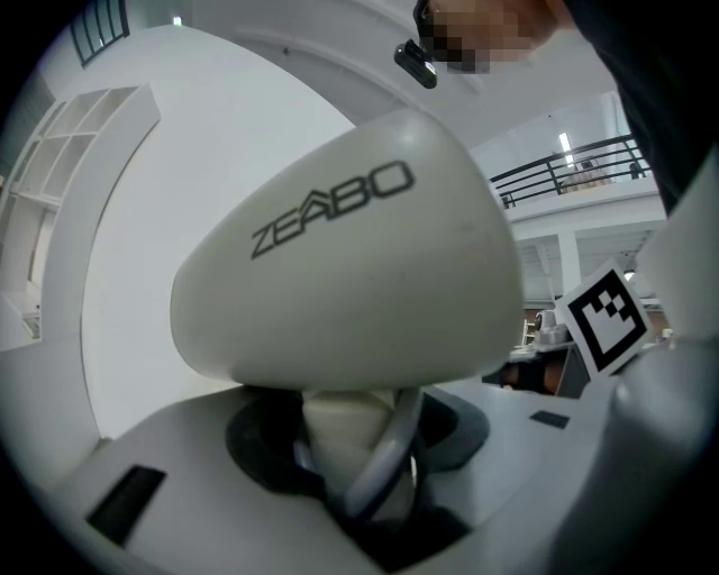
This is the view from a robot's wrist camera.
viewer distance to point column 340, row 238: 4.0 centimetres.
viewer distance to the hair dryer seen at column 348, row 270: 3.9 centimetres.
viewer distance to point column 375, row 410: 5.8 centimetres.
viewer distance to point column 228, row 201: 55.1 centimetres.
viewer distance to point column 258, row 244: 4.9 centimetres.
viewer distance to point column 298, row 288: 4.3 centimetres.
